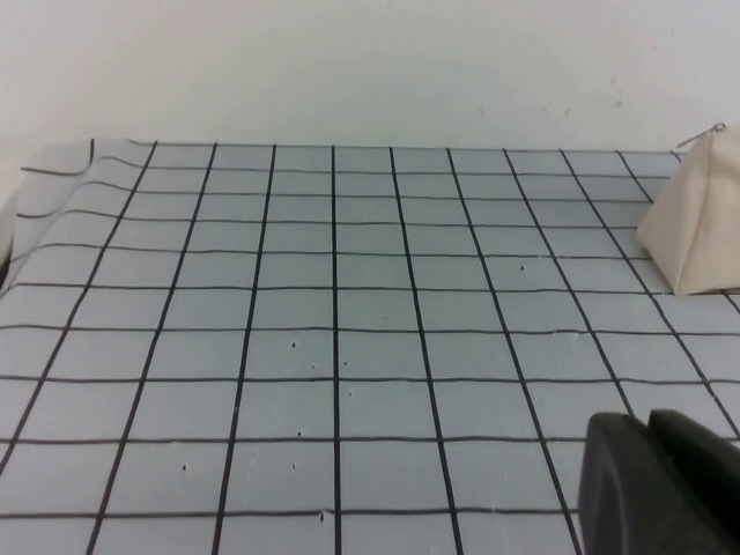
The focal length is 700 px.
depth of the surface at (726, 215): 42 centimeters
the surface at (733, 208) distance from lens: 41 centimeters
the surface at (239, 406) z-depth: 35 centimeters
